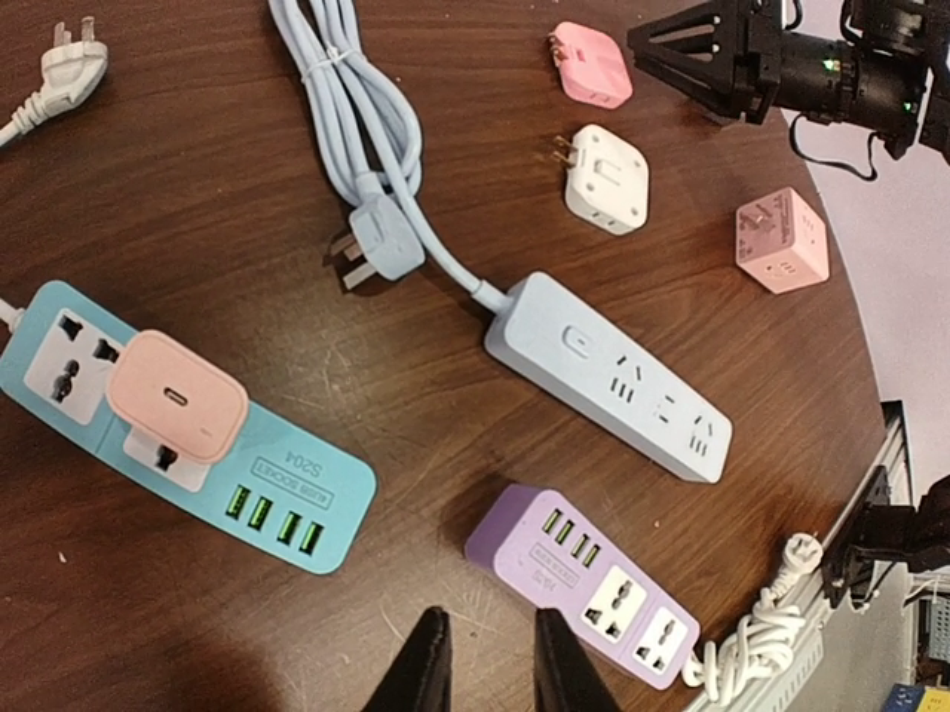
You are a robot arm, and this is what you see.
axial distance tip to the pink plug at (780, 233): 287 mm.
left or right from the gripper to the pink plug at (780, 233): Right.
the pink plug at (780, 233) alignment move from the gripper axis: Right 222 mm and up 47 mm.
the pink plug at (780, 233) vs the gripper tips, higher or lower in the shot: Higher.
